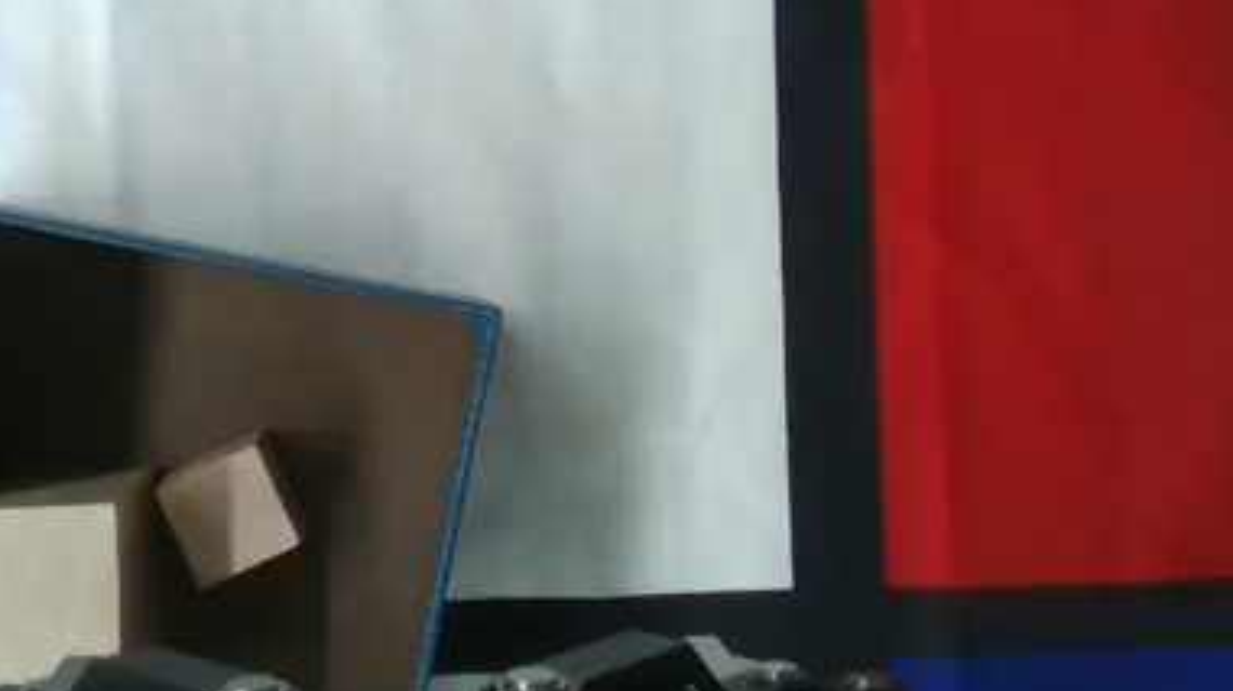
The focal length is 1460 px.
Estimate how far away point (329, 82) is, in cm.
42.7
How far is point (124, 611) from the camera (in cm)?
36.7
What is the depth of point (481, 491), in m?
0.427
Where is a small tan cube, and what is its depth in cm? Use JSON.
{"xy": [225, 501], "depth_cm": 39.6}
